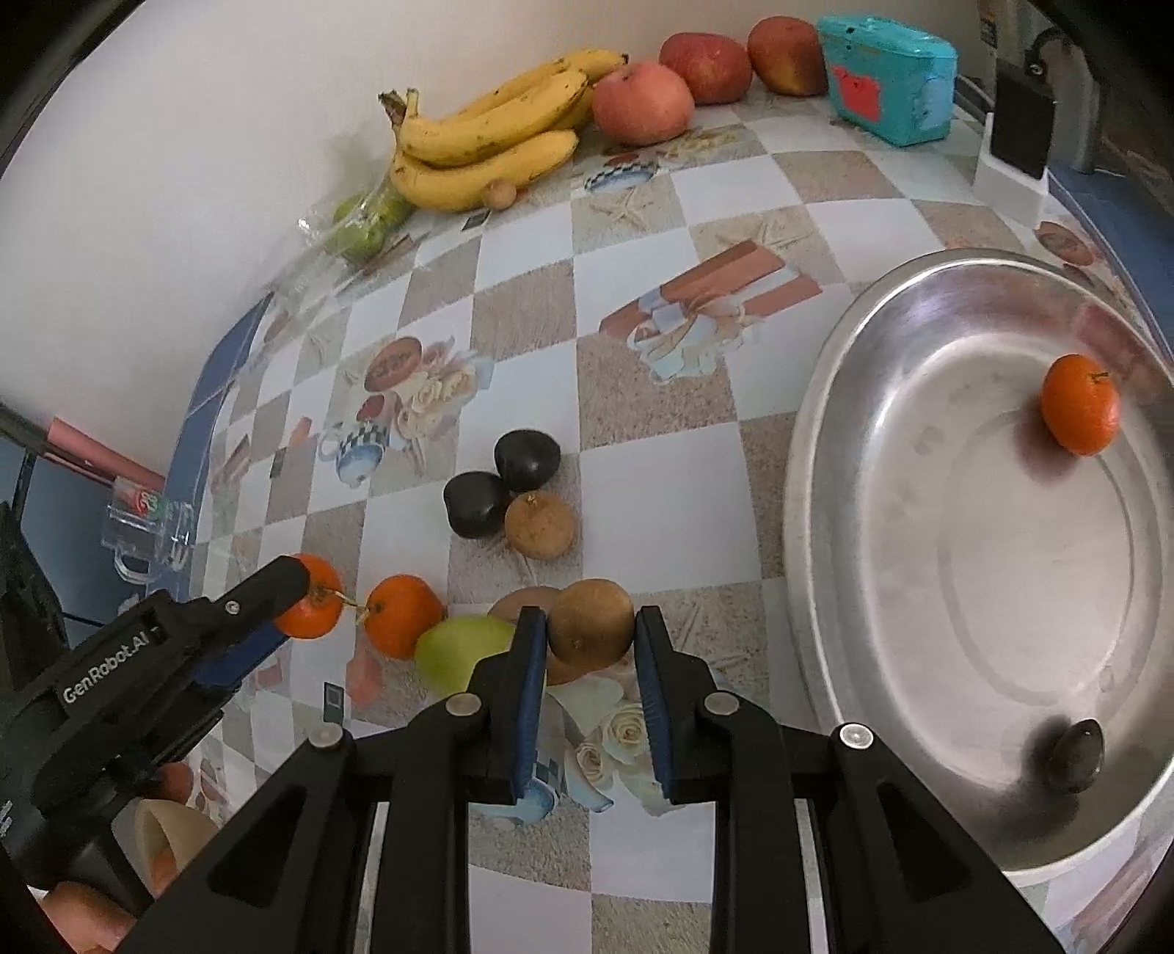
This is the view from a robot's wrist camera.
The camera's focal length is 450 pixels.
Question: Moving your eyes downward from the top of the picture, which do you hit first: the dark round fruit near column 527, row 459 or the brown round fruit near column 593, row 621?
Answer: the dark round fruit

Question: With equal real widths, which would appear wider in the image: the brown round fruit near column 593, row 621 or the dark round fruit near column 527, row 459?
Answer: the brown round fruit

Question: In the OpenGL convention, where the camera looks down the negative z axis, which object has a z value nearer to zero, the dark round fruit near column 527, row 459 or the brown round fruit near column 593, row 621?
Answer: the brown round fruit

